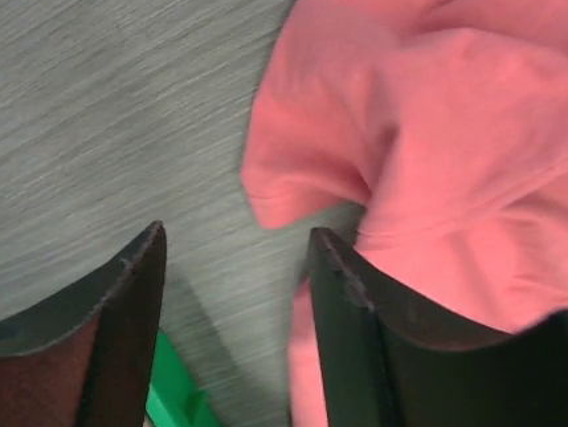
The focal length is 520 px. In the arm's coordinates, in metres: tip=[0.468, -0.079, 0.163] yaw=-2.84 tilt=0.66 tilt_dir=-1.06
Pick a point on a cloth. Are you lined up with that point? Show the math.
Cloth: pixel (473, 86)
Where the gripper would land if lowered straight down: (283, 142)
Gap right in the picture: about 0.088 m
Gap up in the picture: about 0.034 m
Picture right, in the arm's axes = (cos(yaw), sin(yaw)) = (cos(-2.84), sin(-2.84)) = (-0.955, -0.297)
Picture up, in the arm's axes = (-sin(yaw), cos(yaw)) = (0.297, -0.955)
Move = gap right * picture right + gap up * picture up = 0.088 * (-0.955, -0.297) + 0.034 * (0.297, -0.955) = (-0.074, -0.059) m
Target = tip + move = (0.468, -0.079) + (-0.074, -0.059) = (0.394, -0.138) m
Length of the move = sqrt((-0.074)^2 + (-0.059)^2) = 0.095 m
Lined up (within 0.02 m)? 0.095 >= 0.02, so no
